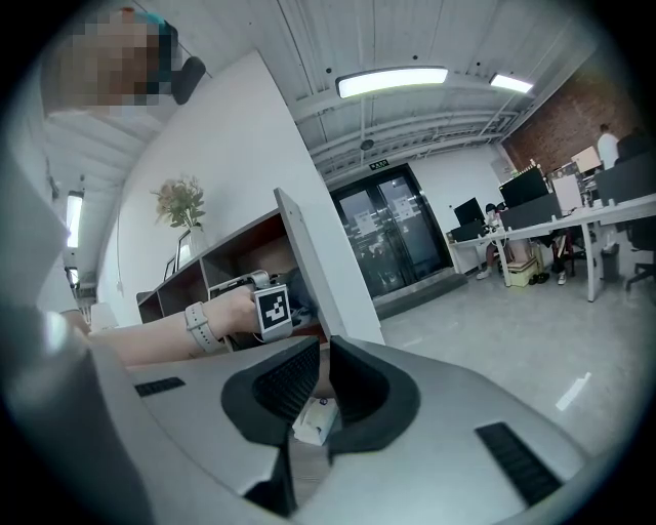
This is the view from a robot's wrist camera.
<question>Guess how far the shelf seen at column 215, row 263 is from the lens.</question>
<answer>Approximately 0.371 m</answer>
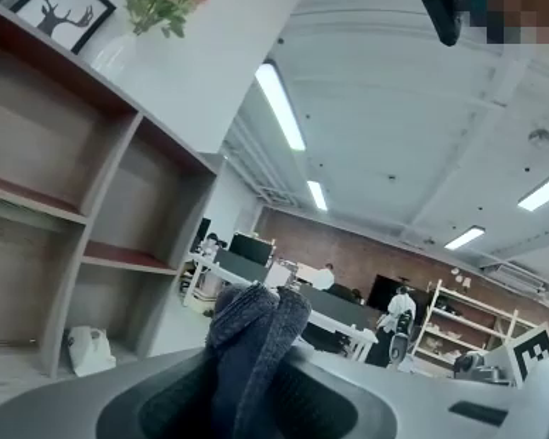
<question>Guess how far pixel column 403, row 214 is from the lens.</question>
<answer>Approximately 3.920 m</answer>
